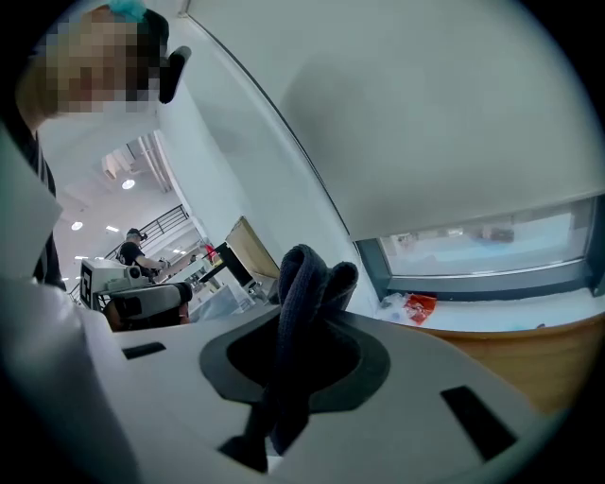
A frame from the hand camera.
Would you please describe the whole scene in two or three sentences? A wide, round-edged view shows pale gripper parts in the foreground with a bunched dark cloth in the middle. On the right, a pale blind hangs partly over a window above a ledge. On the left, there is a person with a blurred face close to the camera, and another person in dark clothes further back near some equipment and a railing.
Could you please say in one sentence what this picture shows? It is a fisheye view of a bright indoor space, with a dark cloth held in the foreground and a window, a person and some equipment behind it.
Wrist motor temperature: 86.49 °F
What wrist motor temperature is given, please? 86.49 °F
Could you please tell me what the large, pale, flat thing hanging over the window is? It looks like a window blind.
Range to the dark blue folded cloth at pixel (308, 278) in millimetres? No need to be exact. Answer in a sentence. Seen from the camera, the dark blue folded cloth at pixel (308, 278) lies at a depth of 85 millimetres.
